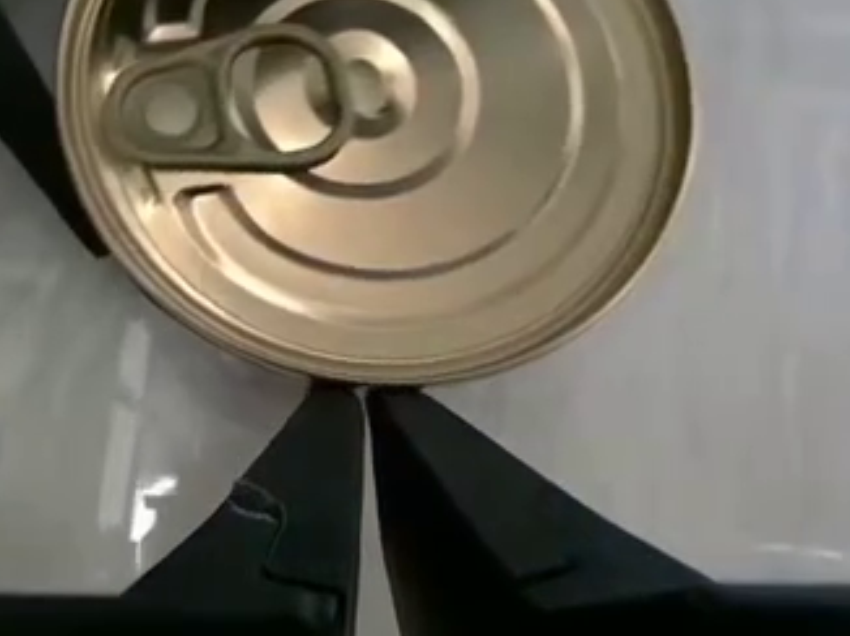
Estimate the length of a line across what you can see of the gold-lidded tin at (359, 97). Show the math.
True size ≈ 8.4 cm
Edge pixels: (61, 97), (689, 97)
Apparent size = 689 - 61 = 628 px
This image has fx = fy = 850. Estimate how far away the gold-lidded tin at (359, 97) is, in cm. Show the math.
Distance from the camera = focal length × true size / apparent size = 850 × 8.4 / 628 = 11.4 cm
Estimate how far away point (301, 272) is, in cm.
11.1
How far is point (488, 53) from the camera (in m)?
0.117
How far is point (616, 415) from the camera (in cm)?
15.4
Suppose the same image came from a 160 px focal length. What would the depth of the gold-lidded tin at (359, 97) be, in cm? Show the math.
Distance from the camera = focal length × true size / apparent size = 160 × 8.4 / 628 = 2.1 cm
